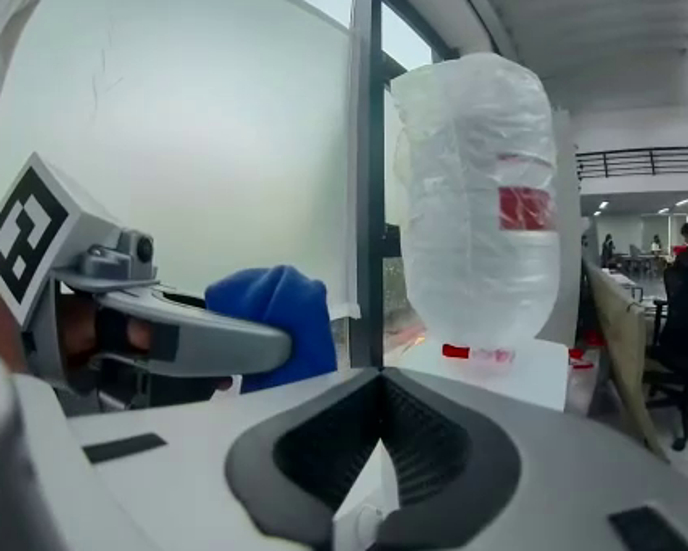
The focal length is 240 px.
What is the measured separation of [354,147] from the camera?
2.819ft

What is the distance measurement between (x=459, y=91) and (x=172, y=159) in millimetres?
695

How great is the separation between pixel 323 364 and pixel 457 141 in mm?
290

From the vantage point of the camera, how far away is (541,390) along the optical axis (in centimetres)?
25.7

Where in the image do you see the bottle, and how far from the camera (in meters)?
(480, 197), 0.254 meters

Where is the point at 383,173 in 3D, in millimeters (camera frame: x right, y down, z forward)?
(142, -384, 859)

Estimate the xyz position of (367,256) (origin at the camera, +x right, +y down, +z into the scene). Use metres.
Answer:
(0.081, -0.068, 0.855)

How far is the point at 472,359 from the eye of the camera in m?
0.32

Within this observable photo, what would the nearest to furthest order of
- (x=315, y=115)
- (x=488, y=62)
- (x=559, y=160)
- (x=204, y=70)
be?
(x=488, y=62) < (x=204, y=70) < (x=315, y=115) < (x=559, y=160)

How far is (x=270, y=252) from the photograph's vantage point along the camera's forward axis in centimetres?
77.2

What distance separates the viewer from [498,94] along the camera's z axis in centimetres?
21.9

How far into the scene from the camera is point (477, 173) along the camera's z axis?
251 mm

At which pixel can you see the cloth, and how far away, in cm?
(270, 315), 14.4 cm

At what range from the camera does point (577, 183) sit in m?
0.89

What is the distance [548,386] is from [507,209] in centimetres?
26.1

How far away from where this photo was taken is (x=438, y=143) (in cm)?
27.4

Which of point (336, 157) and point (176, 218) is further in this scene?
point (336, 157)

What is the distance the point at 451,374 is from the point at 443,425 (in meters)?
0.32

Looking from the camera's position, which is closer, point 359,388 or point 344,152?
point 359,388
